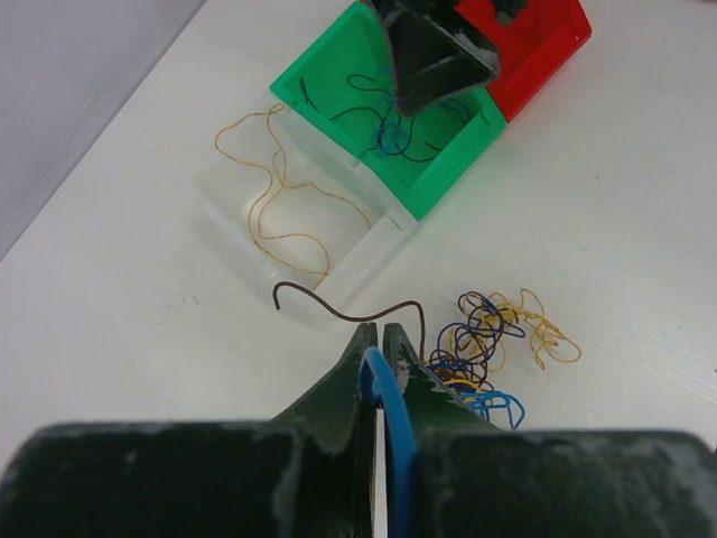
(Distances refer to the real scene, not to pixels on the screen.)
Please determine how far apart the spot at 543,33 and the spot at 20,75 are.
545 millimetres.
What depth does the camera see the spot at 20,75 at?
534 millimetres.
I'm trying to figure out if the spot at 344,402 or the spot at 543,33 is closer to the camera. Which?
The spot at 344,402.
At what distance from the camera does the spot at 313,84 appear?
472 millimetres.
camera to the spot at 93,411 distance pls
491 millimetres.
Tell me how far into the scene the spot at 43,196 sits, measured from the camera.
602 millimetres.
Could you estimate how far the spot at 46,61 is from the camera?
546 millimetres.
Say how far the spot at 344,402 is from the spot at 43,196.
648 millimetres.
